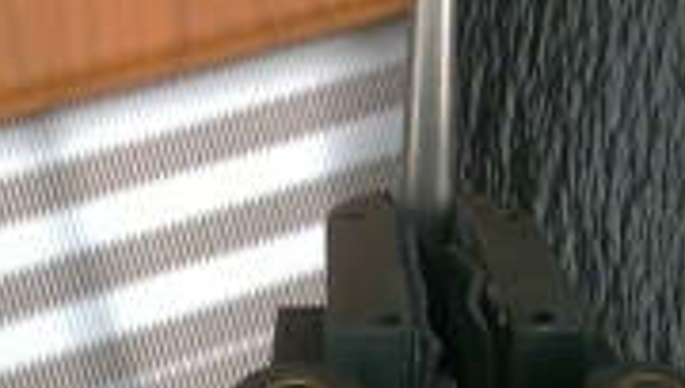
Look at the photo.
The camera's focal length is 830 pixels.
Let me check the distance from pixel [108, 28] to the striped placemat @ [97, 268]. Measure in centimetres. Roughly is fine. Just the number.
6
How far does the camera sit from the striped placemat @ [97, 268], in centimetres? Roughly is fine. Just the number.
21
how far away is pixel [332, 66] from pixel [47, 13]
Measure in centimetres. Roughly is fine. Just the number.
7
